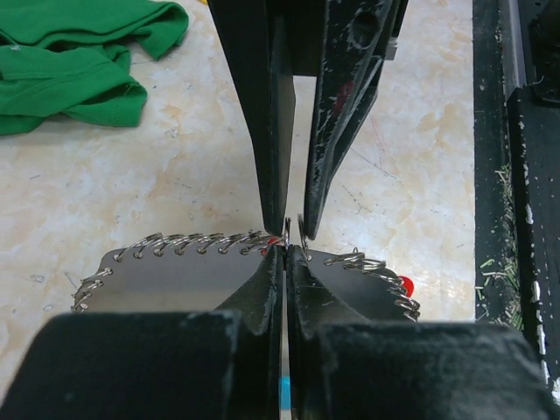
[request] Which one is closer up, the spot at pixel [415, 54] or the spot at pixel [425, 384]?
[reply] The spot at pixel [425, 384].
[request] Which one is closer up, the spot at pixel [199, 170] or the spot at pixel [526, 44]?
[reply] The spot at pixel [199, 170].
[request] Which one is closer up, the spot at pixel [416, 241] or the spot at pixel [208, 120]?
[reply] The spot at pixel [416, 241].
[request] Find the distance between the spot at pixel [119, 147] and the camera. [cm]
[reply] 29.8 cm.
